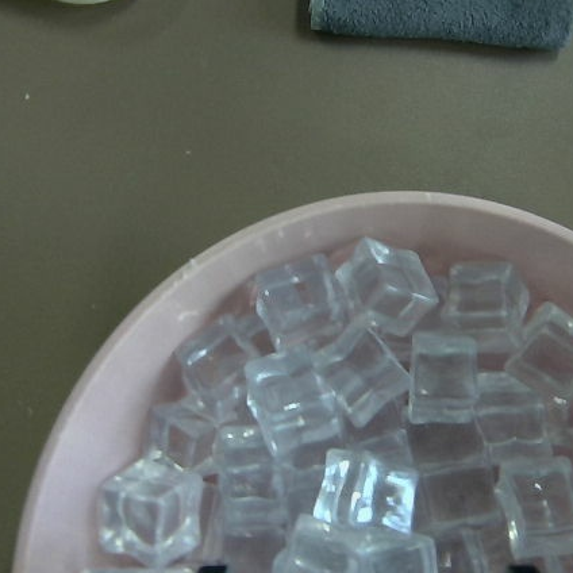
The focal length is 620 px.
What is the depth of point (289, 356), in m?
0.197
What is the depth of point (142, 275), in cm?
26.4
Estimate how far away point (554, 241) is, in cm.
17.5
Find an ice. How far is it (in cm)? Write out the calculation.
Location: (150, 502)
Edges: (99, 511), (197, 514)
Span in pixels = sqrt((197 - 99)**2 + (514 - 511)**2) = 98 px
Actual span ~ 2.9 cm
Depth = focal length * actual span / span in pixels = 620 * 2.9 / 98 = 18.3 cm
